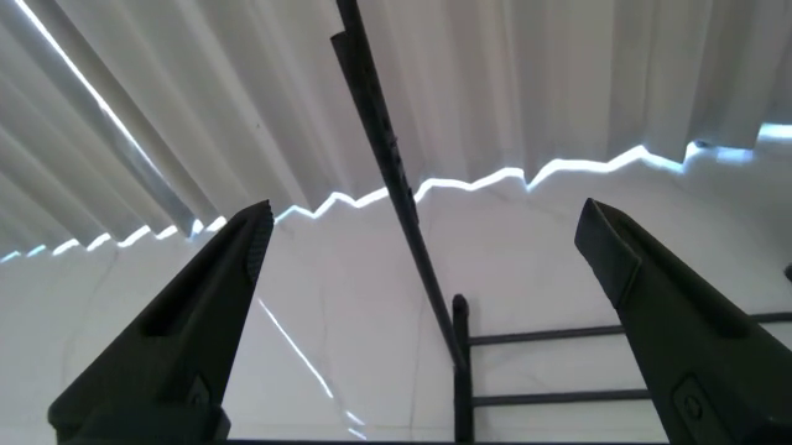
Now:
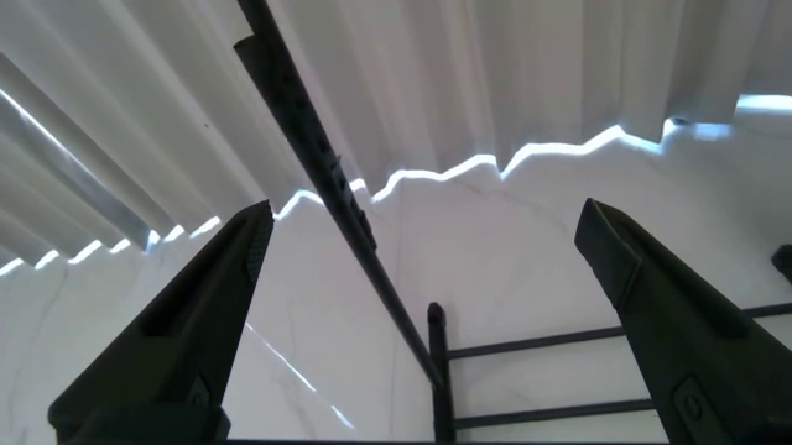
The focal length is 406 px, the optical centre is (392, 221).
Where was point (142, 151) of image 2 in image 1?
[199, 144]
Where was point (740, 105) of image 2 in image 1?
[763, 133]
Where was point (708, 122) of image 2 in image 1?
[730, 147]
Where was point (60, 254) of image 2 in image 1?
[111, 236]
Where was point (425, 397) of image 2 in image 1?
[446, 379]
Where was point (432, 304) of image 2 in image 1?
[457, 296]
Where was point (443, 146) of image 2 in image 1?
[474, 157]
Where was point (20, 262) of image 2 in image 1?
[75, 243]
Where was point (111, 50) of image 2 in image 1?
[186, 52]
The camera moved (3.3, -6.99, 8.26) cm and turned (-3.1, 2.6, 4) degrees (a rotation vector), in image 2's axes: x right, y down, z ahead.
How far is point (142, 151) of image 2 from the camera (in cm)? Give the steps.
Same point in image 1: (199, 144)
Lens distortion: small
Corrected for the turn = (199, 144) rotated by (3.1, -2.6, -4) degrees = (168, 134)
Disparity in x = 168 - 142 = 26 px
Pixels from centre = 168 - 392 = -224 px
Depth = (focal length * move right - pixels from centre * move ahead) / disparity = (406 * 3.3 - (-224) * 8.26) / 26 = (1339.8 - (-1850.24)) / 26 = 3190.04 / 26 = 122.7 cm
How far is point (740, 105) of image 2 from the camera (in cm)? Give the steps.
Same point in image 1: (763, 133)
Lens distortion: small
Corrected for the turn = (763, 133) rotated by (3.1, -2.6, -4) degrees = (728, 89)
Disparity in y = 89 - 105 = -16 px
Pixels from centre = 89 - 221 = -132 px
Depth = (focal length * move down - pixels from centre * move ahead) / disparity = (406 * (-6.99) - (-132) * 8.26) / (-16) = (-2837.94 - (-1090.32)) / (-16) = -1747.62 / (-16) = 109.2 cm
